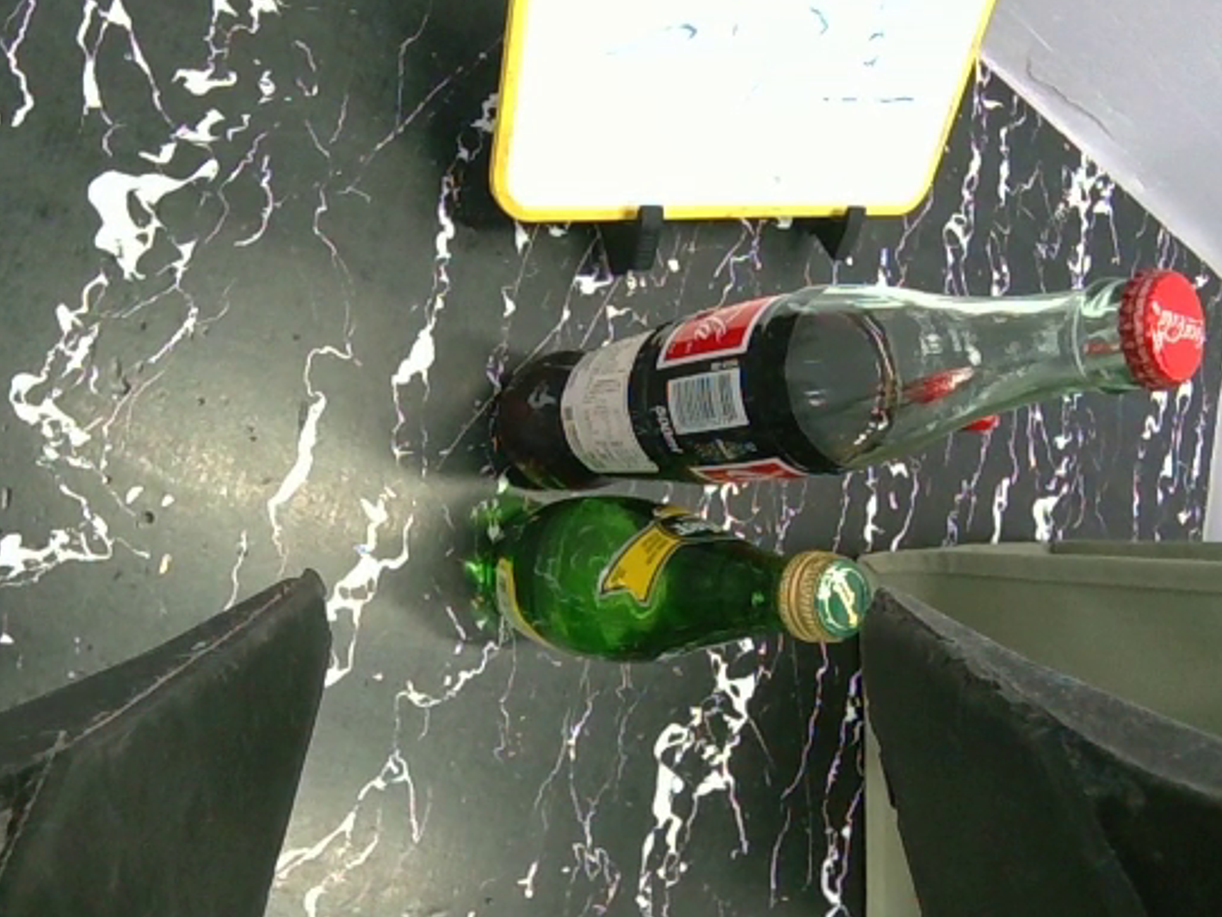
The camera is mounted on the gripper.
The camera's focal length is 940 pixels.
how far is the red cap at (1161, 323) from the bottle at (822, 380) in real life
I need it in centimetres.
8.9 centimetres
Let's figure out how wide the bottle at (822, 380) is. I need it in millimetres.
54 millimetres
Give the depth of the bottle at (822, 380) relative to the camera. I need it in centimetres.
27.1 centimetres
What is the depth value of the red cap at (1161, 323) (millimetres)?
206 millimetres
